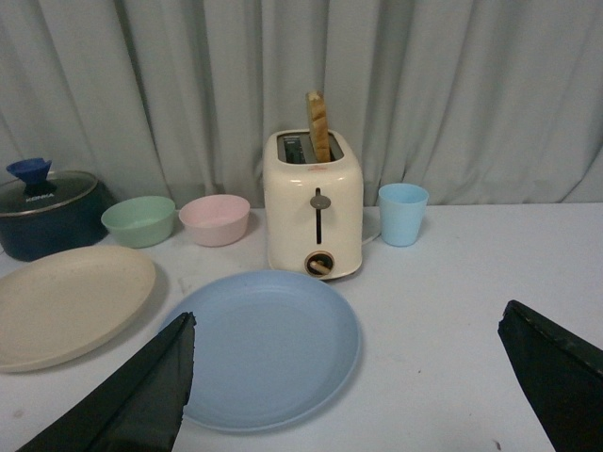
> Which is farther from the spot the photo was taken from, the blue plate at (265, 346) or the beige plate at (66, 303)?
the beige plate
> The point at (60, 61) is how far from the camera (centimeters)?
55.5cm
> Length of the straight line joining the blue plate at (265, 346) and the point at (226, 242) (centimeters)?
23.2cm
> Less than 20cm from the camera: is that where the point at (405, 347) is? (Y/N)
N
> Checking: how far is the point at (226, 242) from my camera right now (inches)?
24.0in
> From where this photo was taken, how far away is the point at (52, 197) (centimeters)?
57.6cm
